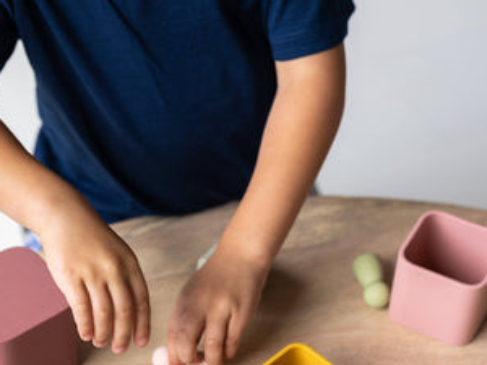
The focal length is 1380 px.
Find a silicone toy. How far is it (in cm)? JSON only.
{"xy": [10, 326], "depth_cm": 102.5}
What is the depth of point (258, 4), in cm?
118.1
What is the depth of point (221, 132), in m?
1.301
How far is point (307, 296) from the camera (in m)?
1.151
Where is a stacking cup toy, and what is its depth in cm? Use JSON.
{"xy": [447, 276], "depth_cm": 115.8}
